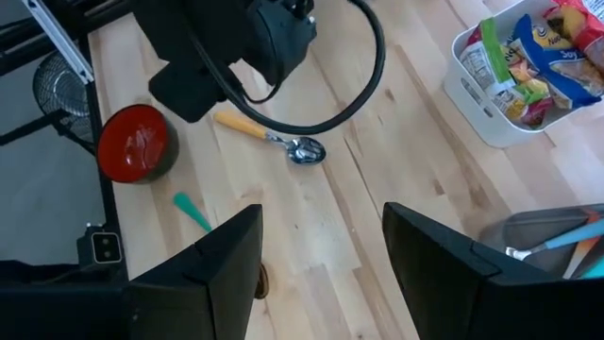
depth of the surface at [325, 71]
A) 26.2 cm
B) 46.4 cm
B)
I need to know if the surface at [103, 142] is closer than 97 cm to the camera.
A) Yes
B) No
A)
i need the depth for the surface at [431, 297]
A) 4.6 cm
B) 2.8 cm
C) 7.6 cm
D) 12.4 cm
C)
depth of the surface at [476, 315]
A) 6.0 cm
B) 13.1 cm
A)
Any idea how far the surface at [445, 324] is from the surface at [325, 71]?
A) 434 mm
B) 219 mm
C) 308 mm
A)
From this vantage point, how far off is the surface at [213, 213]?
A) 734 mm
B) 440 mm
B)
